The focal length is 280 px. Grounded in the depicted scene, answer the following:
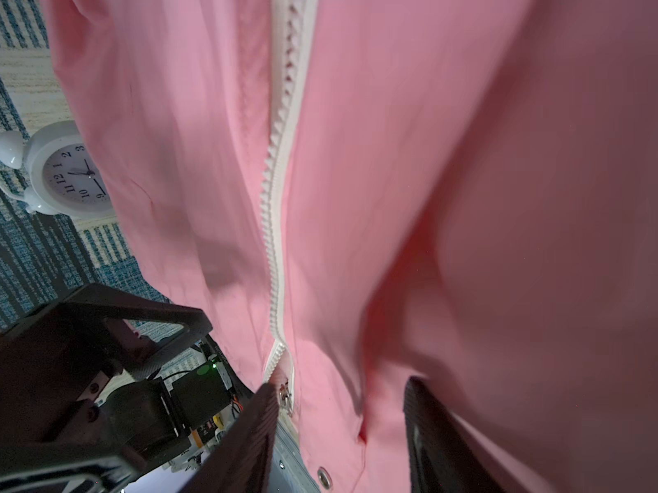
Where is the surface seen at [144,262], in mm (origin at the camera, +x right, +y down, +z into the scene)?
(-189, 15, 295)

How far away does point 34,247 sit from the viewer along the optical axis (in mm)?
477

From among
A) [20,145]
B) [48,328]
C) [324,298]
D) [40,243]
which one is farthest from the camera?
[40,243]

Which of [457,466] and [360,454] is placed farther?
[360,454]

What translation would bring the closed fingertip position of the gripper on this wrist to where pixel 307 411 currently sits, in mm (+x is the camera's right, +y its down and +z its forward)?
(-15, 37, 62)

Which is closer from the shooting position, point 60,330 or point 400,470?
point 400,470

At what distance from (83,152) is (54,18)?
0.19 m

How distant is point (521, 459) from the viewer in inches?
2.69

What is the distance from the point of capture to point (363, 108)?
53 millimetres

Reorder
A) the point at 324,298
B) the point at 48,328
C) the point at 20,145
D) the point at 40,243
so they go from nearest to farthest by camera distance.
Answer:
1. the point at 324,298
2. the point at 48,328
3. the point at 20,145
4. the point at 40,243

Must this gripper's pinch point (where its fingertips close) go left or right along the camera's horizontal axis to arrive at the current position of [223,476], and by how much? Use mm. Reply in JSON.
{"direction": "left", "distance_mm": 25}

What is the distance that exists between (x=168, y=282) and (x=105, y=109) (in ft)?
0.47

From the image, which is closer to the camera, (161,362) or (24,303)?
(161,362)

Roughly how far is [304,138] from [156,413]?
14.68 inches

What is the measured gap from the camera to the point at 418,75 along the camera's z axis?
1.76 inches

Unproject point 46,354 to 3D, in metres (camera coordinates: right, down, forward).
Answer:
(-0.145, 0.052, 0.150)

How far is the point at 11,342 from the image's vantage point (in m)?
0.14

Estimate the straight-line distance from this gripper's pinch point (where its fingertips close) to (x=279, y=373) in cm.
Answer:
9.8

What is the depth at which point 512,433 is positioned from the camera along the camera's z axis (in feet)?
0.22

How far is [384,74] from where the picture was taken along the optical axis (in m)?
0.05

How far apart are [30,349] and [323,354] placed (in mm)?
149

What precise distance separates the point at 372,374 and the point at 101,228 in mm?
610

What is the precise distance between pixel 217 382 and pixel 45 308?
23.7 centimetres

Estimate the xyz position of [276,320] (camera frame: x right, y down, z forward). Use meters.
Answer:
(-0.026, 0.034, 0.140)

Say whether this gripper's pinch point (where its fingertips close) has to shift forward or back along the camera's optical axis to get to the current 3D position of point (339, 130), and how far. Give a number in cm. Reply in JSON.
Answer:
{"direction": "back", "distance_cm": 3.6}

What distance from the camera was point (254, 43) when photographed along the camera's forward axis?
64 millimetres

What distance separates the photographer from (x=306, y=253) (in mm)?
95
